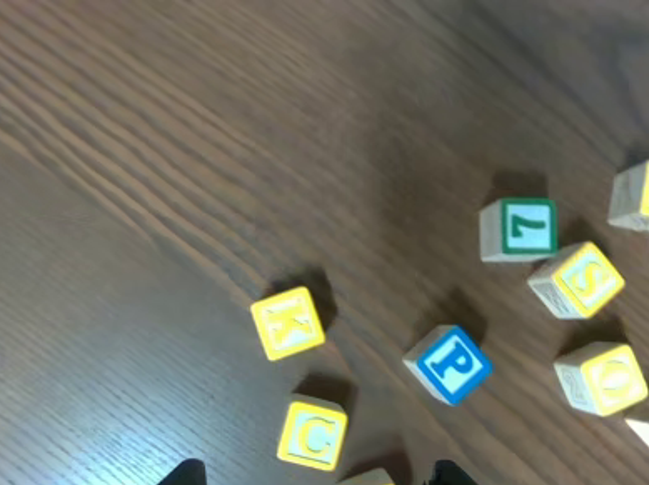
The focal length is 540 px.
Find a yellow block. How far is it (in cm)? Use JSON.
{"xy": [284, 314], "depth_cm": 27.1}
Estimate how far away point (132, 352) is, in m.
0.297
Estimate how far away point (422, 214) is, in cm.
30.8
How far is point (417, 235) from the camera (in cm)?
30.7
